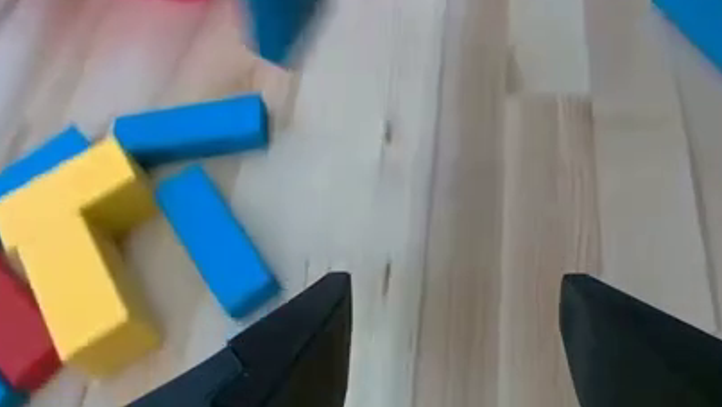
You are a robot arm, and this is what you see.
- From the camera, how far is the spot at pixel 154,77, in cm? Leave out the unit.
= 34.1
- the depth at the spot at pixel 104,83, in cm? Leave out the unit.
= 34.4
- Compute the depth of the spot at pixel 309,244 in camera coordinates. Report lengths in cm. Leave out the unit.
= 27.4
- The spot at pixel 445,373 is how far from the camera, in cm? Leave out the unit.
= 23.5
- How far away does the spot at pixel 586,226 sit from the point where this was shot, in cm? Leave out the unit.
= 25.7
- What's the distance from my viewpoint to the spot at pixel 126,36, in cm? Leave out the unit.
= 36.1
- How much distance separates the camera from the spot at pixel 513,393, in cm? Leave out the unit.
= 22.7
